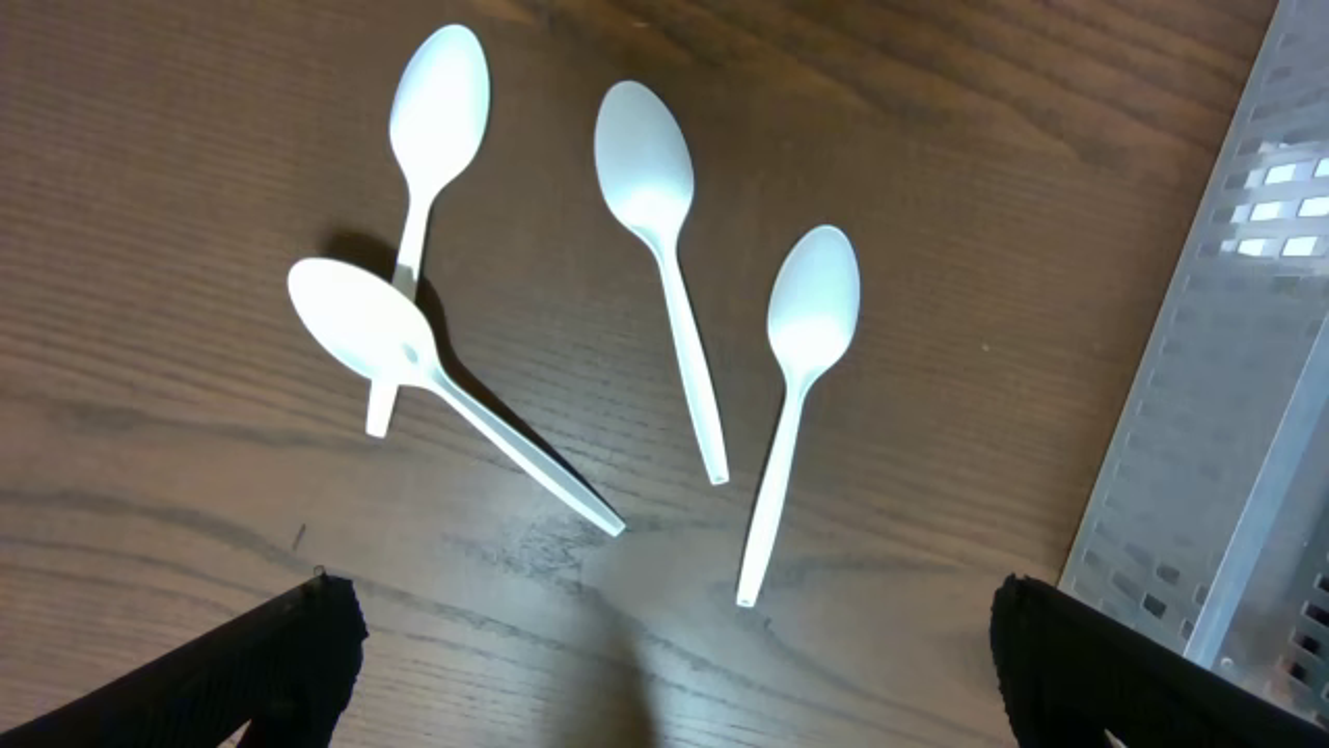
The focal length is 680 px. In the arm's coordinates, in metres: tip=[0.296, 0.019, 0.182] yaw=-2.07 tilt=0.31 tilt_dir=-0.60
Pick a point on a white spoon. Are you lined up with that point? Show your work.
White spoon: at (644, 165)
Where the gripper would land: (652, 387)
Offset right in the image ~ -0.004 m
Offset up in the image ~ 0.090 m
Image right, in the arm's axes = (cos(yaw), sin(yaw)) = (cos(-2.07), sin(-2.07)) = (-0.479, -0.878)
Image up, in the arm's axes = (-sin(yaw), cos(yaw)) = (0.878, -0.479)
Move = offset right * image right + offset up * image up = -0.004 * (-0.479, -0.878) + 0.090 * (0.878, -0.479) = (0.081, -0.040) m
Target = tip + move = (0.296, 0.019) + (0.081, -0.040) = (0.377, -0.021) m
Length of the move = sqrt(0.081**2 + (-0.040)**2) = 0.090 m
Lined up (within 0.02 m)? 0.090 >= 0.02, so no
